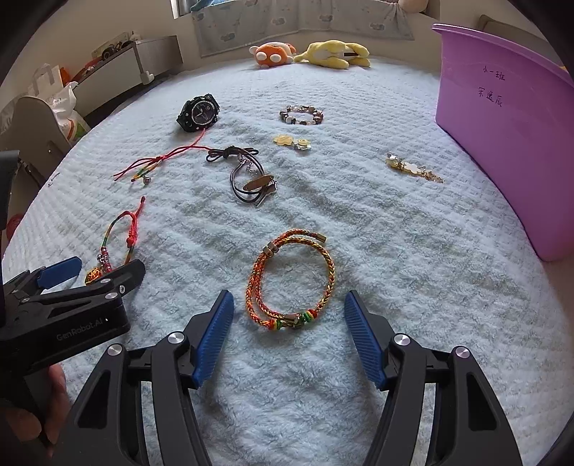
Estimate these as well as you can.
Which one is more distant from the lens: the spot at pixel (313, 65) or the spot at pixel (222, 422)?
a: the spot at pixel (313, 65)
b: the spot at pixel (222, 422)
Answer: a
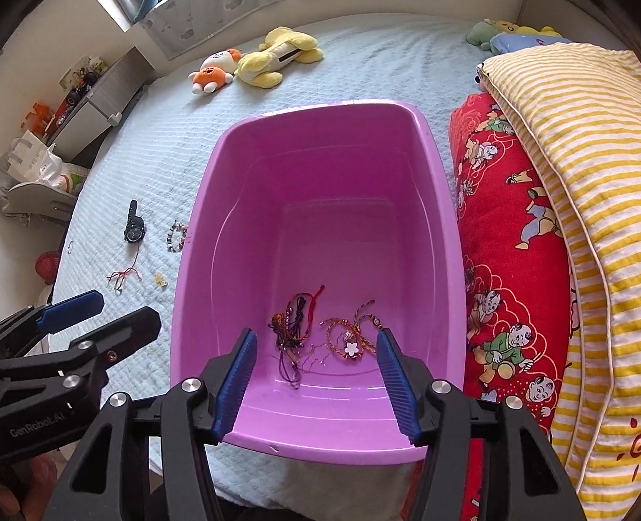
Which one is more distant from the lens: the spot at pixel (390, 302) or the spot at pixel (228, 234)?
a: the spot at pixel (228, 234)
b: the spot at pixel (390, 302)
Answer: b
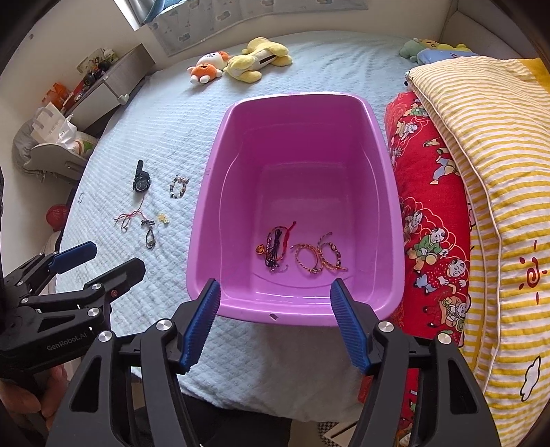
Which one is more distant from the lens: the spot at pixel (342, 76) or the spot at pixel (220, 279)?
a: the spot at pixel (342, 76)
b: the spot at pixel (220, 279)
Answer: a
